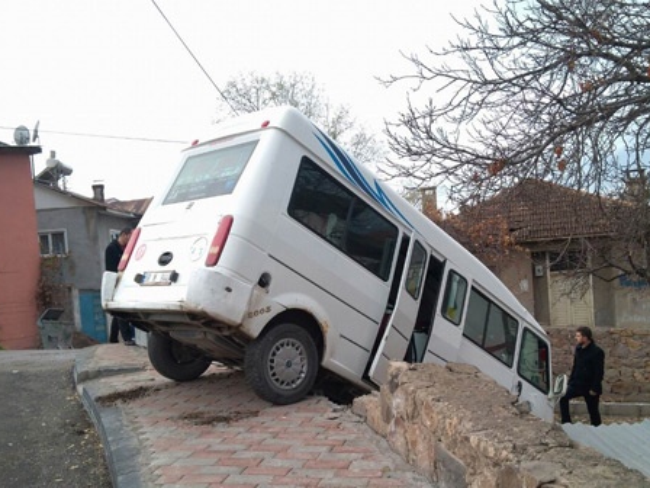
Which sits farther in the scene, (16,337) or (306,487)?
(16,337)

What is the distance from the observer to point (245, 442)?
5286mm

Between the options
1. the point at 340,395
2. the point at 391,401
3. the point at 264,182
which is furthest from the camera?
the point at 340,395

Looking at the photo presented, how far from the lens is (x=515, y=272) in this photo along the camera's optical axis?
966 inches

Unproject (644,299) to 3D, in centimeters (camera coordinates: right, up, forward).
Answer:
(1076, -188, 2424)

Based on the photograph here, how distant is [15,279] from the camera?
1009 inches

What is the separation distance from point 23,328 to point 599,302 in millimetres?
20486

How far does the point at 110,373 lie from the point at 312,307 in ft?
10.9

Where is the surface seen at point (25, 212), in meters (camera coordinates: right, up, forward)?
(-10.18, 1.06, 24.66)

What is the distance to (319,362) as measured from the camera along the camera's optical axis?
22.0ft

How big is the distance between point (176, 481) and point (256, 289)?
192cm

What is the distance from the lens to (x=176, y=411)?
641 cm

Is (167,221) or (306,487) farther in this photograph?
(167,221)

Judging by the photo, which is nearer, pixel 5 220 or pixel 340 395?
pixel 340 395

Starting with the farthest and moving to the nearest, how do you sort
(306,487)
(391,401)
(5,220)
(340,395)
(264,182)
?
1. (5,220)
2. (340,395)
3. (264,182)
4. (391,401)
5. (306,487)

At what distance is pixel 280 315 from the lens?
6386mm

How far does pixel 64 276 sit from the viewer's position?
94.9ft

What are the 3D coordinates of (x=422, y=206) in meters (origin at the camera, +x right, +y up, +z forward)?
(1.72, 0.65, 12.67)

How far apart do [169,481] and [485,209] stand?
4.60 metres

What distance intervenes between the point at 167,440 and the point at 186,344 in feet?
5.42

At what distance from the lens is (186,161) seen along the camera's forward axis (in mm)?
7340

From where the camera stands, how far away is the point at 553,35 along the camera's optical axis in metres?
6.80

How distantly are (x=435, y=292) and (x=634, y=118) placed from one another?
106 inches
